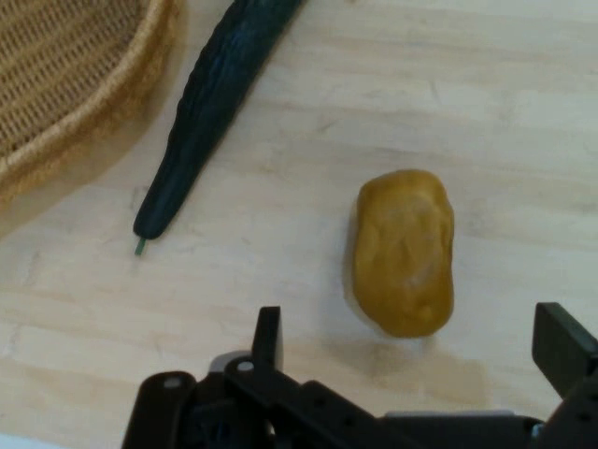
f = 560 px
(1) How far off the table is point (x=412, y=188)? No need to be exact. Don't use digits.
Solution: Forty-eight millimetres
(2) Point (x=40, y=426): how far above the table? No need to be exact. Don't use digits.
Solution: Zero millimetres
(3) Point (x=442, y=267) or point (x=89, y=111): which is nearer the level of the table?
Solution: Point (x=442, y=267)
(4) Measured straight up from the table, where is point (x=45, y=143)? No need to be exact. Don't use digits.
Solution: Seventy-eight millimetres
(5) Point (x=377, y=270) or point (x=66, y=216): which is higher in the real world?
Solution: Point (x=377, y=270)
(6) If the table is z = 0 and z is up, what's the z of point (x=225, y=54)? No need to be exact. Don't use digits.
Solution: Thirty-five millimetres
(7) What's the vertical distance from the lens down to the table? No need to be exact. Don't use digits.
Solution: Three hundred fifty-one millimetres
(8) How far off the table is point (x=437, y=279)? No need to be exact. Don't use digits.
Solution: Forty-six millimetres
